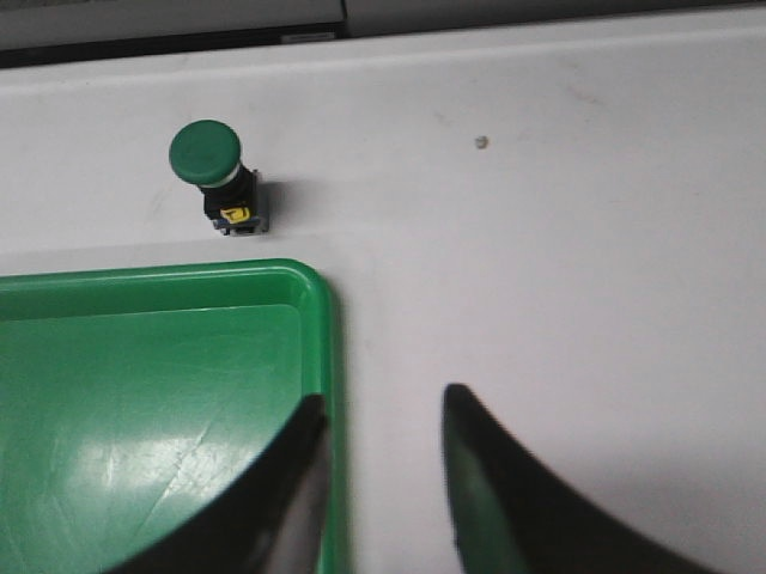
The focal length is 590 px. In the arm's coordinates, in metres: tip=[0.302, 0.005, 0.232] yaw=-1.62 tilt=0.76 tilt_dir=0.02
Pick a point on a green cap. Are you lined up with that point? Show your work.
Green cap: pixel (206, 150)
Where the gripper would land if lowered vertically: (423, 492)
Offset right in the image ≈ -0.104 m
Offset up in the image ≈ 0.166 m
Image right, in the arm's axes = (cos(yaw), sin(yaw)) = (cos(-1.62), sin(-1.62)) = (-0.049, -0.999)
Image up, in the arm's axes = (-sin(yaw), cos(yaw)) = (0.999, -0.049)
Move = offset right × image right + offset up × image up = -0.104 × (-0.049, -0.999) + 0.166 × (0.999, -0.049) = (0.171, 0.096) m
Target = tip + move = (0.302, 0.005) + (0.171, 0.096) = (0.473, 0.101) m
Distance to move = √(0.171² + 0.096²) = 0.196 m
Lined up (within 0.02 m)? 0.196 ≥ 0.02, so no
